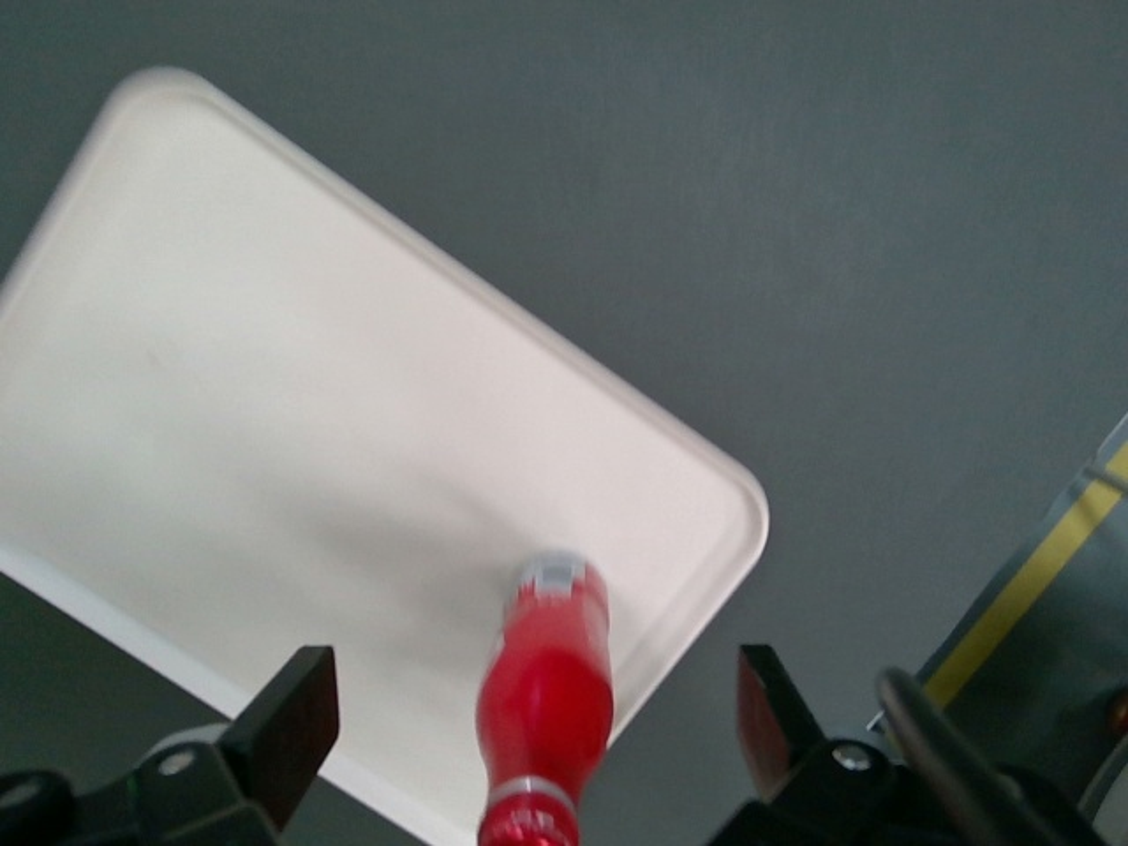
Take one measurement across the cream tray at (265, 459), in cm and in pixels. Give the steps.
Physical span ≈ 26.5 cm
Edges: (180, 684), (473, 274)
Apparent span = √((473 - 180)² + (684 - 274)²) = 504 px
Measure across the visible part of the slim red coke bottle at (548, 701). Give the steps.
Physical span ≈ 4.8 cm
Edges: (478, 701), (612, 701)
Apparent span = 612 - 478 = 134 px
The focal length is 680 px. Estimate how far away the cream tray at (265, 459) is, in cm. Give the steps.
Depth = focal length × physical span / apparent span = 680 × 26.5 / 504 = 35.8 cm
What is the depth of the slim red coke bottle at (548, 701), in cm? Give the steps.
Depth = focal length × physical span / apparent span = 680 × 4.8 / 134 = 24.4 cm
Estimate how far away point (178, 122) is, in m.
0.314
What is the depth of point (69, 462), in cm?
33.8
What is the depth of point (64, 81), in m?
0.313
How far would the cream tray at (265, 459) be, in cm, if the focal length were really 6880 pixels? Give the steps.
Depth = focal length × physical span / apparent span = 6880 × 26.5 / 504 = 361.7 cm
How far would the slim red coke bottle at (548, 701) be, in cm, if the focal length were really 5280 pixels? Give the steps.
Depth = focal length × physical span / apparent span = 5280 × 4.8 / 134 = 189.1 cm
